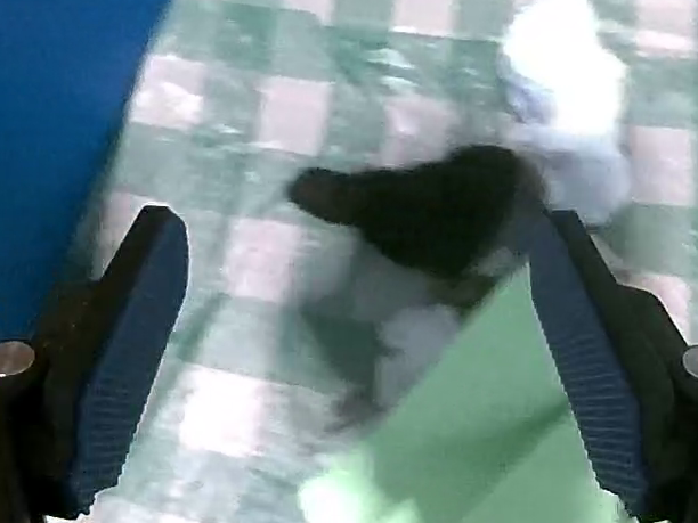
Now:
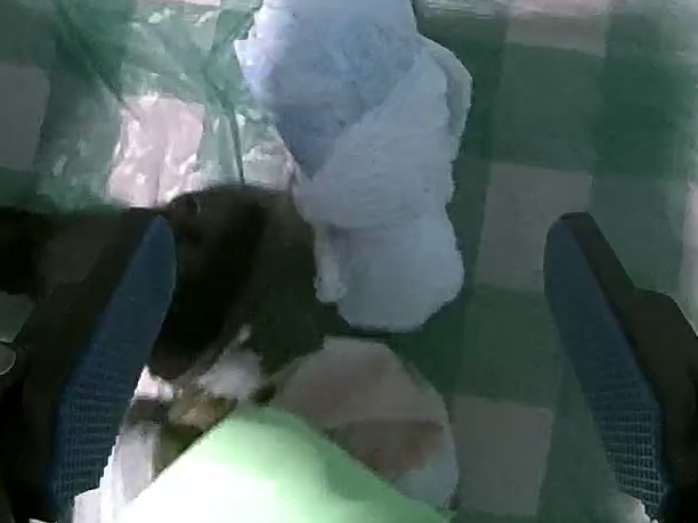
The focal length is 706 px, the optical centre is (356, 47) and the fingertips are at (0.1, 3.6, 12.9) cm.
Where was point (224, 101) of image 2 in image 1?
[465, 98]
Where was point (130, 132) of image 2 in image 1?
[396, 121]
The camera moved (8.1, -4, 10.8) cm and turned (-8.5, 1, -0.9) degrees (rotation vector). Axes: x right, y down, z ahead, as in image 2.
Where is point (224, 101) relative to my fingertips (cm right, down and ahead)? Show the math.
Same point in image 1: (465, 98)
Lens distortion: small
Corrected for the turn = (465, 98) rotated by (8.5, -1, 0.9) degrees = (452, -5)
Shift in x = 452 − 224 = 228 px
Pixels from centre = 452 − 356 = 96 px
Depth = (focal length × move right − pixels from centre × move ahead) ÷ shift = (706 × 8.1 − 96 × 10.8) ÷ 228 = (5718.6 − 1036.8) ÷ 228 = 4681.8 ÷ 228 = 20.5 cm
Right of the camera = (x − centre x) × depth ÷ focal length = (224 − 356) × 20.5 ÷ 706 = -3.8 cm
Down from the camera = (y − centre y) × depth ÷ focal length = (101 − 47) × 20.5 ÷ 706 = 1.6 cm
Offset = (right, down, depth) − fingertips = (-3.8, 1.6, 20.5) − (0.1, 3.6, 12.9) = (-3.9, -2.0, 7.6) cm
Between the fingers? no
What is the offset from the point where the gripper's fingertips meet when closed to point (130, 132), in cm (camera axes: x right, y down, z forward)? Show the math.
Same point in image 1: (396, 121)
Lens distortion: small
Corrected for the turn = (396, 121) rotated by (8.5, -1, 0.9) degrees = (383, 16)
Shift in x = 383 − 130 = 253 px
Pixels from centre = 383 − 356 = 27 px
Depth = (focal length × move right − pixels from centre × move ahead) ÷ shift = (706 × 8.1 − 27 × 10.8) ÷ 253 = (5718.6 − 291.6) ÷ 253 = 5427 ÷ 253 = 21.5 cm
Right of the camera ≈ -7.2 cm
Down from the camera ≈ 2.7 cm
Offset = (right, down, depth) − fingertips = (-7.2, 2.7, 21.5) − (0.1, 3.6, 12.9) = (-7.3, -0.9, 8.6) cm
Between the fingers? no
